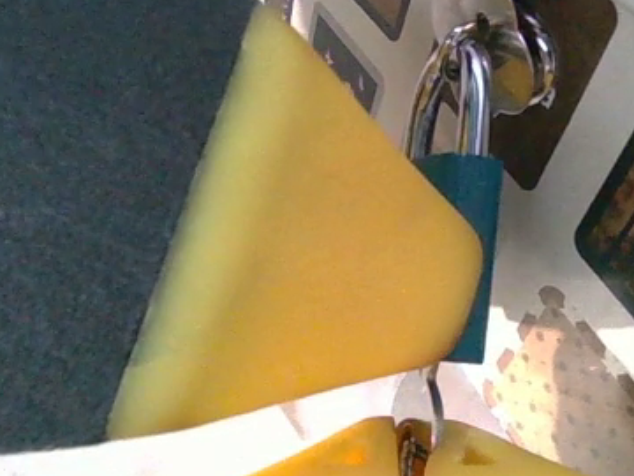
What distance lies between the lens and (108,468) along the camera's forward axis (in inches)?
8.26

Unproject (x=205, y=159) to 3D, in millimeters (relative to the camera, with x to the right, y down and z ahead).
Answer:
(-8, -6, 50)

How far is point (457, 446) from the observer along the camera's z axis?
0.08 metres

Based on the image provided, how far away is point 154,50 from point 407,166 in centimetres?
2.4

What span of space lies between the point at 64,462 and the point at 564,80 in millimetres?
190

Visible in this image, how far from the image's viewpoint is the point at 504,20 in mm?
81

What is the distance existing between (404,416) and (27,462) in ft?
0.54

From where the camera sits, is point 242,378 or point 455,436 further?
point 455,436

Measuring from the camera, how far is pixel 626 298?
0.08 metres

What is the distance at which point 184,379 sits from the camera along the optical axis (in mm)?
51

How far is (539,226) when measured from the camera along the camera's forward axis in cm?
8.8

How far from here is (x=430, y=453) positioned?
0.268 feet

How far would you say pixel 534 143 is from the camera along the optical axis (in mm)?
85

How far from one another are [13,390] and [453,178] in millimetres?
51

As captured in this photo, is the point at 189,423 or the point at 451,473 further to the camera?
the point at 451,473

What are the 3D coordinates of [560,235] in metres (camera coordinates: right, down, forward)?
(0.031, 0.000, 0.085)
